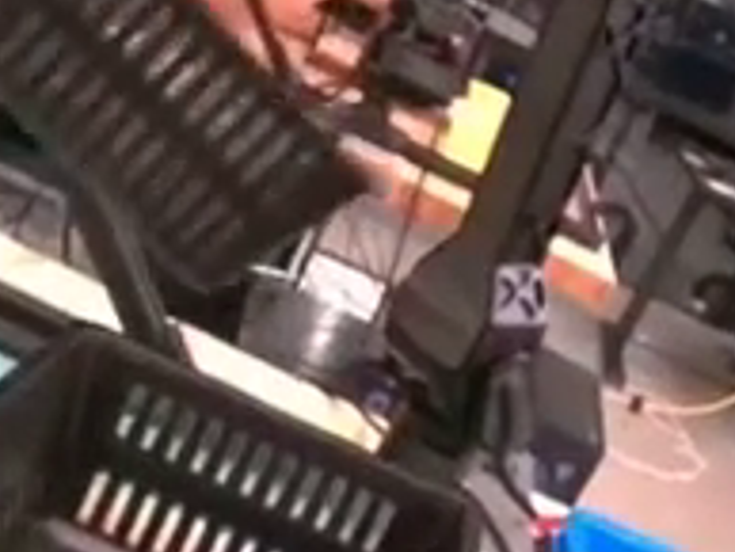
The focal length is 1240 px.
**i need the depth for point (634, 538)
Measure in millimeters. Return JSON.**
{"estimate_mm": 305}

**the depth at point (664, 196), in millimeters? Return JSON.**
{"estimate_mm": 4347}

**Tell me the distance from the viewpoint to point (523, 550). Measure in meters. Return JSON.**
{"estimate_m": 0.715}

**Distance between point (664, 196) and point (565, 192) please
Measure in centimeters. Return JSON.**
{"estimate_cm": 379.9}

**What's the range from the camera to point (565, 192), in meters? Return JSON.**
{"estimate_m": 0.672}

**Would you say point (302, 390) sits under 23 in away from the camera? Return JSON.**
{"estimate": false}

